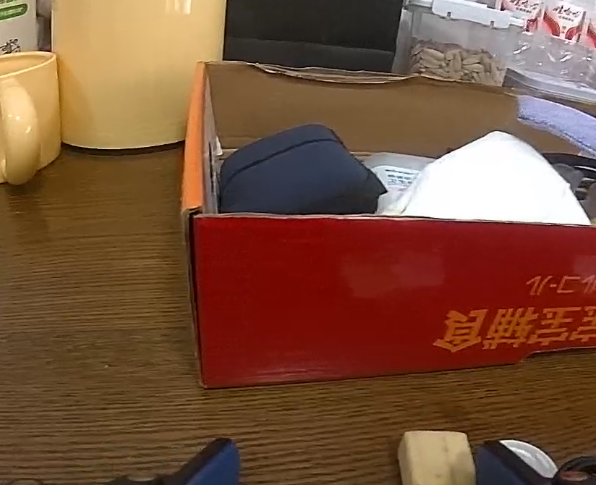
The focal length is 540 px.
How far are the navy pouch @ (x=299, y=173) and the red cardboard box @ (x=436, y=300) from each other? Measure in cm. Leave out the unit.

9.4

Between the yellow block @ (x=436, y=481) and the navy pouch @ (x=299, y=173), which is further from where the shot was taken?

navy pouch

Which of these is closer to the viewer: the red cardboard box @ (x=436, y=300) or the spot at (x=58, y=146)?

red cardboard box @ (x=436, y=300)

distance the yellow block @ (x=436, y=481) and the spot at (x=338, y=329)
Measure in cm. Leave out the unit.

6.1

Estimate the distance between the camera and the spot at (x=146, y=92). Measure in cm. Leave out the unit.

37.0

What's the z-distance of the spot at (x=505, y=128) from the camera? Measure in cm. Leave out the unit.

40.0

Depth reading at the spot at (x=124, y=378)? Measure in cm. Leave out the unit.

19.3

Estimate the distance that separates the spot at (x=391, y=336) and the spot at (x=383, y=313). Measure in cm. Leave out the unit.

1.2

